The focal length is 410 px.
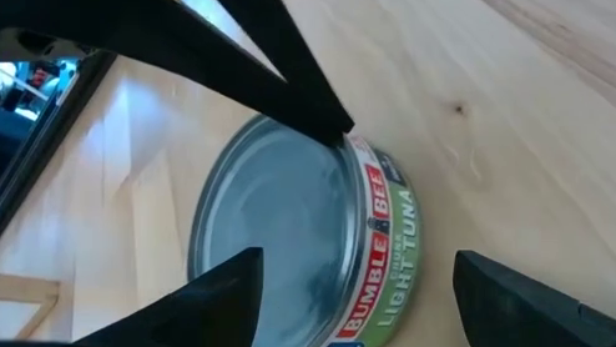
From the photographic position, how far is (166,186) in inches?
10.33

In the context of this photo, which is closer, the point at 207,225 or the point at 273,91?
the point at 273,91

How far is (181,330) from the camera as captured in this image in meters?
0.06

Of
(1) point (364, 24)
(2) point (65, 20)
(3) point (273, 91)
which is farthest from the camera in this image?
(1) point (364, 24)

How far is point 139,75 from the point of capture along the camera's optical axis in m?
0.37

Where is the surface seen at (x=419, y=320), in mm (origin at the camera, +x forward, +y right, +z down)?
(118, 34, 44)

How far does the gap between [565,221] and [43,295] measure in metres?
0.38

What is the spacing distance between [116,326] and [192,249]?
0.301 feet

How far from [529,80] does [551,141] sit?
0.02 meters

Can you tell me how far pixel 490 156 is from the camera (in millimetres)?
120

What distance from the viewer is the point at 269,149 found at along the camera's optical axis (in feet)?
0.44

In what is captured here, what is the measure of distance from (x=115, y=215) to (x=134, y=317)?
0.27m

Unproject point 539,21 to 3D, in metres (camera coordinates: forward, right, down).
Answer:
(0.123, 0.071, -0.046)

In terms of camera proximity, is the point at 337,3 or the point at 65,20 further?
the point at 337,3

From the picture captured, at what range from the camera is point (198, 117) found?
0.858ft

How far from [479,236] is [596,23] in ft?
0.22

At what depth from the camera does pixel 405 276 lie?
0.378 ft

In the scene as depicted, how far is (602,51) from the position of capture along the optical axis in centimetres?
10.8

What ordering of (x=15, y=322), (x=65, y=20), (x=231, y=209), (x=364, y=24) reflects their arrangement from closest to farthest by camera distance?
(x=65, y=20) → (x=231, y=209) → (x=364, y=24) → (x=15, y=322)

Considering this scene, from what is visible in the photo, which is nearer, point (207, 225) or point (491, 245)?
point (491, 245)

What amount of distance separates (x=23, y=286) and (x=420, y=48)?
1.155ft

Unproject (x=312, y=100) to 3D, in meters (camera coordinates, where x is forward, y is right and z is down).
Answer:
(0.104, 0.001, -0.018)

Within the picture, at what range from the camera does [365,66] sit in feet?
0.56
